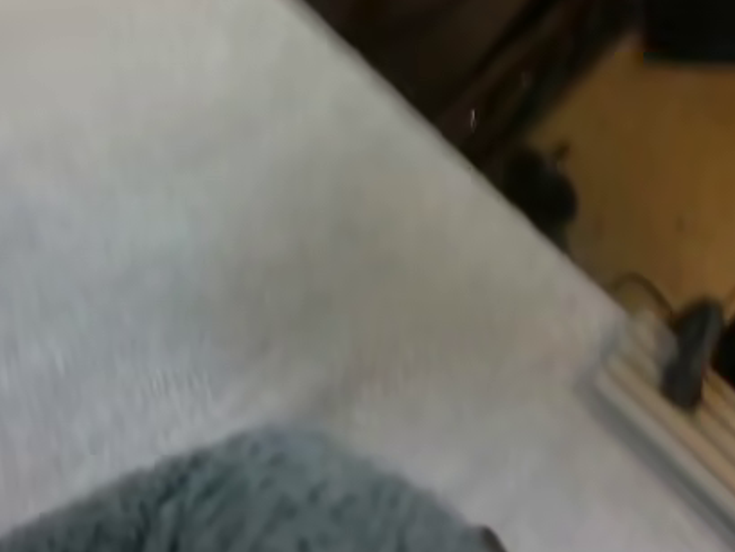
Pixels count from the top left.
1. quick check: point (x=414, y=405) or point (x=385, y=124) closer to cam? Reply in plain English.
In the depth comparison of point (x=414, y=405) and point (x=385, y=124), the closer one is point (x=414, y=405).
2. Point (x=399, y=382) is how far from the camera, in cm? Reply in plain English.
From the viewpoint of this photo, point (x=399, y=382) is 49.5 cm away.
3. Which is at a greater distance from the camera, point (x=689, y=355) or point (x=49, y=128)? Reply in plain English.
For point (x=689, y=355) versus point (x=49, y=128), the deeper object is point (x=689, y=355).
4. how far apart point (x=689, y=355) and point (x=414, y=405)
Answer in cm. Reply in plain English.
A straight line from point (x=689, y=355) to point (x=414, y=405) would be 17.7 cm long.
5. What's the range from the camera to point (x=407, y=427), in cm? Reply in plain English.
Looking through the camera, point (x=407, y=427) is about 48.3 cm away.
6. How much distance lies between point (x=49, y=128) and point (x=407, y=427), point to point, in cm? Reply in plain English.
The real-world distance between point (x=49, y=128) and point (x=407, y=427) is approximately 20.4 cm.
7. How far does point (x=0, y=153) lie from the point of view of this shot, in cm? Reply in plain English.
Seen from the camera, point (x=0, y=153) lies at a depth of 46.0 cm.
